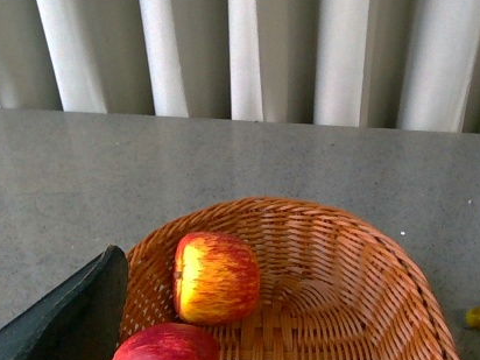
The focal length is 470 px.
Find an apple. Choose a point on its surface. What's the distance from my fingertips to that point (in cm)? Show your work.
Where the fingertips would meet: at (308, 264), depth ≈ 10.2 cm
Apple: at (216, 267), depth ≈ 31.7 cm
Forward = object depth - fingertip depth = 31.7 - 10.2 = 21.5 cm
Right of the fingertips ≈ -4.4 cm
Down from the fingertips ≈ 4.7 cm
Straight-line distance = √(forward² + right² + down²) = √(21.5² + (-4.4)² + 4.7²) = 22.4 cm
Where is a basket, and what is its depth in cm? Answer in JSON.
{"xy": [345, 352], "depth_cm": 33.1}
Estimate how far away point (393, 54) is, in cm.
65.4
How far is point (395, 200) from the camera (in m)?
0.526
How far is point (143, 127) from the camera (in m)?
0.678
